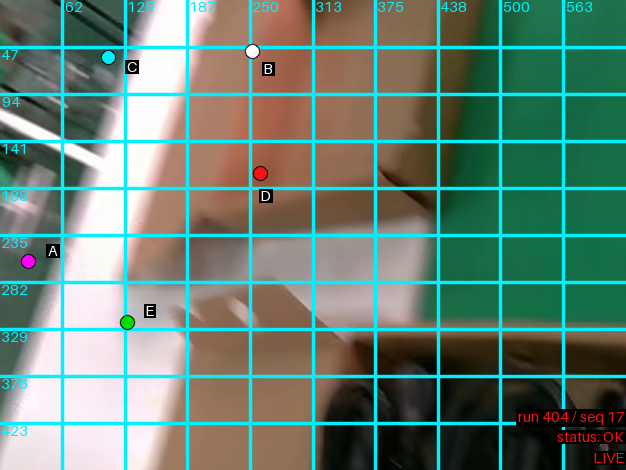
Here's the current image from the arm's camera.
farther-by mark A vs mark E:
2733 millimetres.
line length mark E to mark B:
291 millimetres.
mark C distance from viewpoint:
3755 millimetres.
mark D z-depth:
509 millimetres.
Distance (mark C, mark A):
1256 millimetres.
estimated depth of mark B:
519 millimetres.
